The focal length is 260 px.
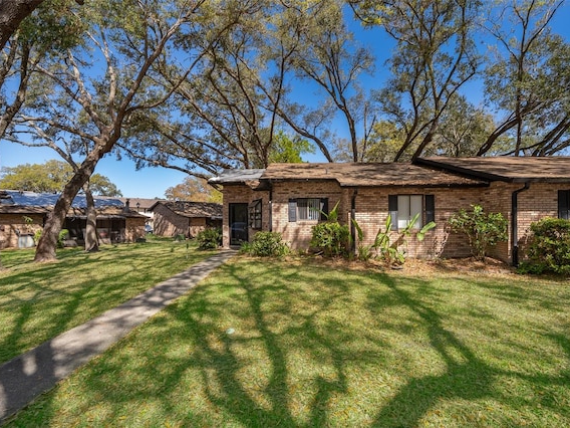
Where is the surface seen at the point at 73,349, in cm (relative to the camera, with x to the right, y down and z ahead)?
(-307, 196, 382)

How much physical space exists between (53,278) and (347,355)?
9302 mm

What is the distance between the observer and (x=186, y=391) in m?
2.88

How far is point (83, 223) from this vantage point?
21746 mm

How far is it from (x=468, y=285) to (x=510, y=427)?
5.21 m

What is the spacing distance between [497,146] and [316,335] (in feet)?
87.5

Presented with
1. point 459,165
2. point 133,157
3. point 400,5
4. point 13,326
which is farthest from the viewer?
point 133,157

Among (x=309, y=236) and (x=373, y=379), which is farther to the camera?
(x=309, y=236)

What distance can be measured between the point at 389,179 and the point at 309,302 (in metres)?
7.14

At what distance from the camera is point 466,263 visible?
922 cm

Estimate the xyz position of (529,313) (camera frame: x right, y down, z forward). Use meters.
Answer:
(4.63, 1.89, 5.01)

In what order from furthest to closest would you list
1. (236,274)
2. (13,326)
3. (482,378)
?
(236,274)
(13,326)
(482,378)

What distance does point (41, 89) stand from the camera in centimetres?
1490

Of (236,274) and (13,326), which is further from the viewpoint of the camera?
(236,274)

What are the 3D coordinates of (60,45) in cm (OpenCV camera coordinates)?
(-785, -588, 918)

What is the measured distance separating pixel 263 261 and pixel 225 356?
6437mm

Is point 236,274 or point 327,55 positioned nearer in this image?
point 236,274

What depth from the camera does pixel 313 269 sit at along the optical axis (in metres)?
8.71

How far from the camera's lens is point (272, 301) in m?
5.78

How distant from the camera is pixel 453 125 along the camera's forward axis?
757 inches

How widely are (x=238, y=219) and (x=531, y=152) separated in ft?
76.3

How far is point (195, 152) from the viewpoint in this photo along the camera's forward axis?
2206 centimetres

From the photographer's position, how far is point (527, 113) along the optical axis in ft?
50.4
